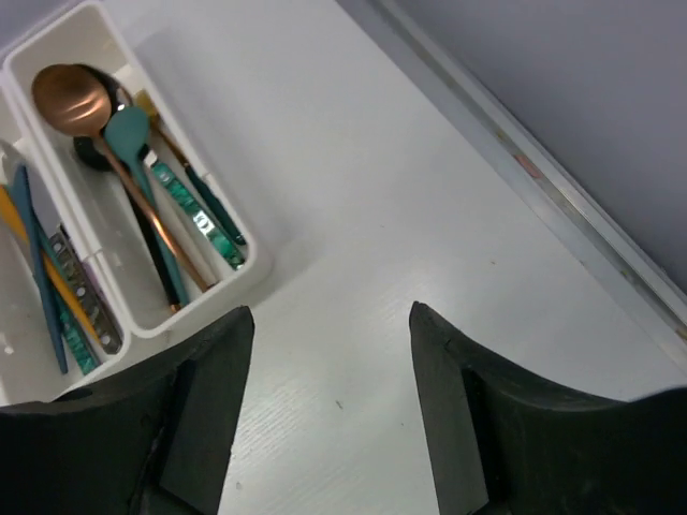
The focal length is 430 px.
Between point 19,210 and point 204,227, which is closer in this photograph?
point 204,227

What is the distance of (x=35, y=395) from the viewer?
281 mm

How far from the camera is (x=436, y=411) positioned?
114mm

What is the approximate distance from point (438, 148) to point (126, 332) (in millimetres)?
254

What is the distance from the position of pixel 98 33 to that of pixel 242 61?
121 mm

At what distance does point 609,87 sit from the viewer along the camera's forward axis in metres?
0.260

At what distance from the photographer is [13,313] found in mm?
300

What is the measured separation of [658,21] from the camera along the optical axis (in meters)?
0.208

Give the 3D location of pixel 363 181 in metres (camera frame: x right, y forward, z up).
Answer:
(0.014, 0.328, 0.061)

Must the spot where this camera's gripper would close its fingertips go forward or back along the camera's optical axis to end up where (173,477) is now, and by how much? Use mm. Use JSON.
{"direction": "back", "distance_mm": 66}

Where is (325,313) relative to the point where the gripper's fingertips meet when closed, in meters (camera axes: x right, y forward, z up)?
(-0.009, 0.160, -0.019)

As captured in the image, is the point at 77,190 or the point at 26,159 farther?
the point at 26,159

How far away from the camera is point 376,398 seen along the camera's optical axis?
0.952ft

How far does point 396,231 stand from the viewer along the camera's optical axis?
0.314 m

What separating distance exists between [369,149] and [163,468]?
11.36 inches

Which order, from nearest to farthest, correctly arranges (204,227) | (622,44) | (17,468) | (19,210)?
1. (17,468)
2. (622,44)
3. (204,227)
4. (19,210)

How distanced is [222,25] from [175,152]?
14.7 cm

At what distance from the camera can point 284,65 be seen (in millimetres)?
364

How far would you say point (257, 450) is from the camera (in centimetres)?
29.6

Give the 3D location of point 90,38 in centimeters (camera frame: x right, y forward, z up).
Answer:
(-21.7, 35.7, 19.0)

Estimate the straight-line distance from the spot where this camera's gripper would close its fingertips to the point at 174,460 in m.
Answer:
0.074

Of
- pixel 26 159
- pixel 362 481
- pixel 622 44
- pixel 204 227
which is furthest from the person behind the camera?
pixel 26 159

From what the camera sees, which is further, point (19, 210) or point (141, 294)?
point (19, 210)

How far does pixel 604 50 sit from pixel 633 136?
58mm

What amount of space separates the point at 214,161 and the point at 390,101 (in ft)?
0.501

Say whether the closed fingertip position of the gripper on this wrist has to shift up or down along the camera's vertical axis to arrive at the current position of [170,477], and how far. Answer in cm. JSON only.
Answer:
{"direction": "down", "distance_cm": 2.3}

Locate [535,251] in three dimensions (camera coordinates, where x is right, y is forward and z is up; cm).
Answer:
(13.2, 29.5, 0.6)
